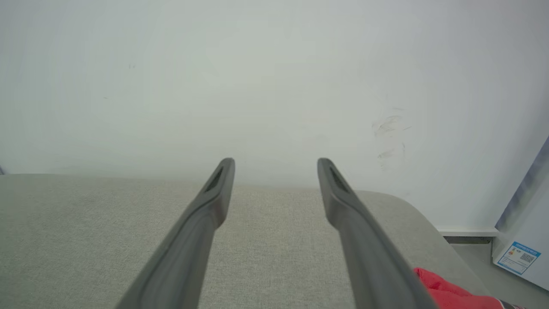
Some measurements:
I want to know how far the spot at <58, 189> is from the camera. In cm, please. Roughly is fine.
44 cm

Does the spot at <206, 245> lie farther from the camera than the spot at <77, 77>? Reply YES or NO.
NO

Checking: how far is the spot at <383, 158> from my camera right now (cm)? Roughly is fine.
65 cm

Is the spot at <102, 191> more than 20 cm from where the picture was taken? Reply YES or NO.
YES

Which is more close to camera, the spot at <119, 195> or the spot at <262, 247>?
The spot at <262, 247>

